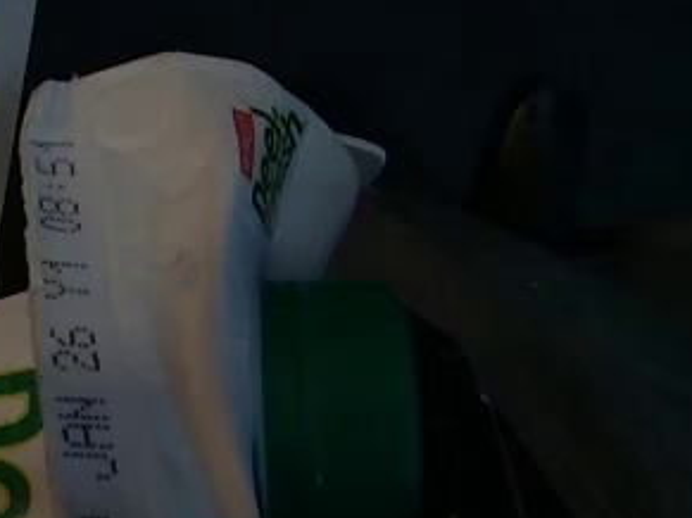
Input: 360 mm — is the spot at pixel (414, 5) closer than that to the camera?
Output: no
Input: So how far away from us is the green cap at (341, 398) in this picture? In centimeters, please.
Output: 8.2 cm
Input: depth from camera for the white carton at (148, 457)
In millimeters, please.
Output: 69 mm
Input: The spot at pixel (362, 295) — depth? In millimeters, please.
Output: 89 mm
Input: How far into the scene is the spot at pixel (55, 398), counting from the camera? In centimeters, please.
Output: 6.9 cm
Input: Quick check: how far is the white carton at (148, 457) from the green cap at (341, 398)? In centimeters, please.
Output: 1.9 cm
